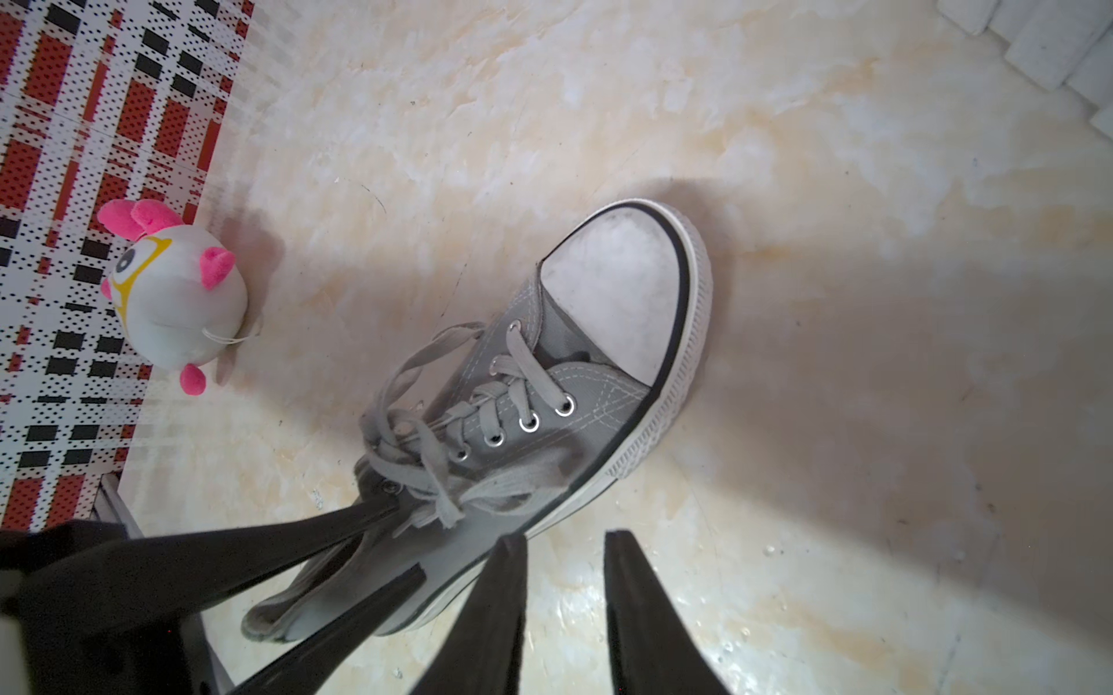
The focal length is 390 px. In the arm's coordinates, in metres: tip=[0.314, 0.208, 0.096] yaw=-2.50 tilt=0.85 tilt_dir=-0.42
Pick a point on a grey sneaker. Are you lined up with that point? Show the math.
Grey sneaker: pixel (558, 403)
Where the gripper would land if it went straight down: (659, 515)
Error right in the image ≈ -0.027 m
Error up in the image ≈ 0.043 m
Image right, in the arm's axes = (cos(yaw), sin(yaw)) = (cos(-2.50), sin(-2.50)) = (-0.801, -0.598)
Image up, in the arm's axes = (-sin(yaw), cos(yaw)) = (0.598, -0.801)
Move = error right * image right + error up * image up = -0.027 * (-0.801, -0.598) + 0.043 * (0.598, -0.801) = (0.047, -0.018) m
Target = tip + move = (0.314, 0.208) + (0.047, -0.018) = (0.361, 0.190) m
Length of the move = sqrt(0.047^2 + (-0.018)^2) = 0.050 m
Lined up (within 0.02 m)? 0.050 >= 0.02, so no
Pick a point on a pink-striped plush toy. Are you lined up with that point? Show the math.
Pink-striped plush toy: pixel (175, 288)
Where the gripper would land if it went straight down: (659, 515)
Error right in the image ≈ -0.392 m
Error up in the image ≈ 0.147 m
Image right, in the arm's axes = (cos(yaw), sin(yaw)) = (cos(-2.50), sin(-2.50)) = (-0.801, -0.598)
Image up, in the arm's axes = (-sin(yaw), cos(yaw)) = (0.598, -0.801)
Move = error right * image right + error up * image up = -0.392 * (-0.801, -0.598) + 0.147 * (0.598, -0.801) = (0.402, 0.117) m
Target = tip + move = (0.314, 0.208) + (0.402, 0.117) = (0.716, 0.325) m
Length of the move = sqrt(0.402^2 + 0.117^2) = 0.419 m
Lined up (within 0.02 m)? 0.419 >= 0.02, so no
